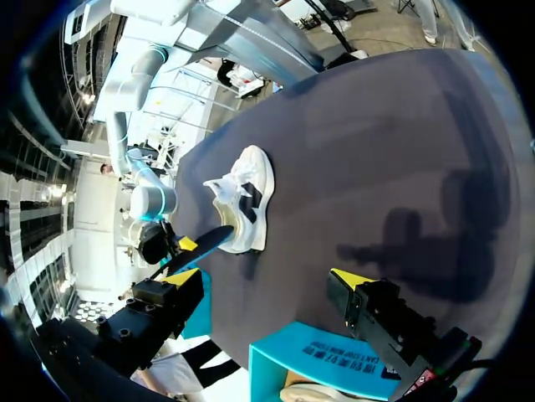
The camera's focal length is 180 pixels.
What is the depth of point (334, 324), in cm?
28.2
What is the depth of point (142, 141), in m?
3.756
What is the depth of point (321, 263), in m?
0.335
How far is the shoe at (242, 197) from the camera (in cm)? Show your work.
Actual span ≈ 22.6 cm
Endpoints: (234, 163), (256, 249)
Apparent span = √((256 - 234)² + (249 - 163)²) = 89 px
Depth = focal length · actual span / apparent span = 180 · 22.6 / 89 = 45.7 cm
